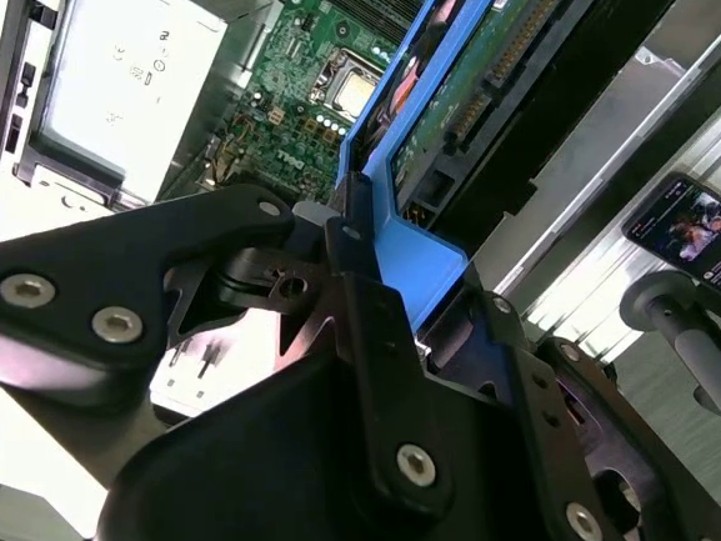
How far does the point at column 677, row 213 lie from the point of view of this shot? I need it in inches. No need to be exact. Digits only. 19
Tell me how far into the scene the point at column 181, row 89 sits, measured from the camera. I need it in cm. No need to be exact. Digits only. 29
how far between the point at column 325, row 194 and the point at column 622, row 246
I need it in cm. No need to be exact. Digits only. 32
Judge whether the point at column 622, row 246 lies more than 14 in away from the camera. yes
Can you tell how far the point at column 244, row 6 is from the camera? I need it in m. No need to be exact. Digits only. 0.32
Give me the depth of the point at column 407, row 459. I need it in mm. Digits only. 66
